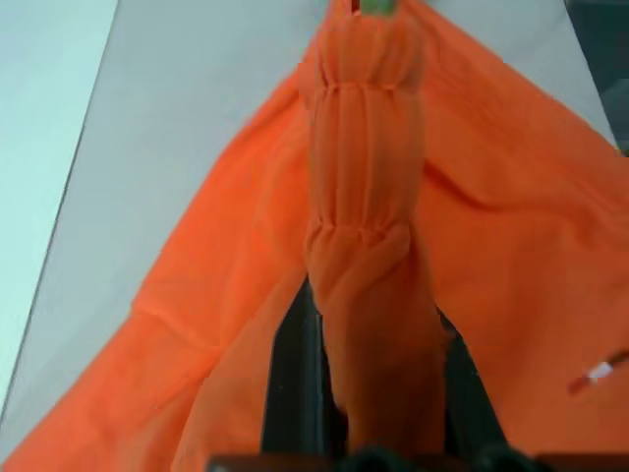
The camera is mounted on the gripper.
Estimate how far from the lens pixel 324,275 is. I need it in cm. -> About 6.1 cm
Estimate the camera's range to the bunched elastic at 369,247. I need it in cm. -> About 5.9 cm
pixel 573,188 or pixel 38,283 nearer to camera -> Pixel 573,188
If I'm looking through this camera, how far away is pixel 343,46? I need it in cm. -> About 6.0 cm
